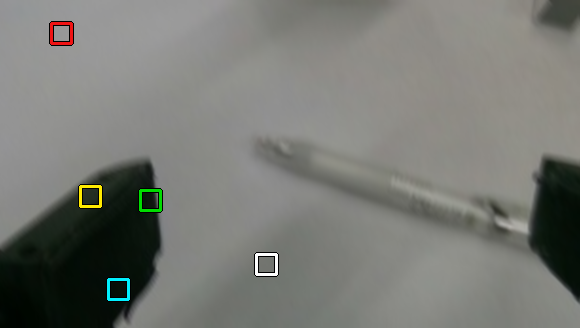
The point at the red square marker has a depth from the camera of 19.1 centimeters.
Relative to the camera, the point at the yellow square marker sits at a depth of 7.5 centimeters.
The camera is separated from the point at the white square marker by 14.4 centimeters.
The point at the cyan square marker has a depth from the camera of 7.6 centimeters.
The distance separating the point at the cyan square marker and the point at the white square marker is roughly 7.4 centimeters.
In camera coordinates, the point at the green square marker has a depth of 8.7 centimeters.
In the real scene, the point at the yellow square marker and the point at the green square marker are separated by 1.4 centimeters, point to point.
